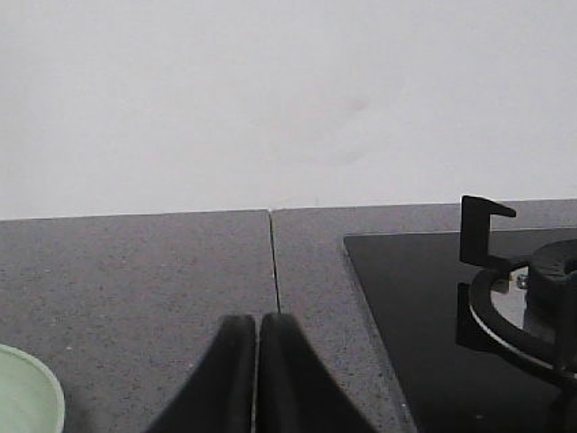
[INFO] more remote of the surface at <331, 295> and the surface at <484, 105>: The surface at <484, 105>
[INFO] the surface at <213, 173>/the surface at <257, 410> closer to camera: The surface at <257, 410>
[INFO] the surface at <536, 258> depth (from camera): 43.9 cm
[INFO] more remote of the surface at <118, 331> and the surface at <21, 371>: The surface at <118, 331>
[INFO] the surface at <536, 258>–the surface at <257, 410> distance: 37.4 cm
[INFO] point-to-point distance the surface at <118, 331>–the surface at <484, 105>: 42.0 cm
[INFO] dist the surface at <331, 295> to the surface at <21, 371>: 21.7 cm
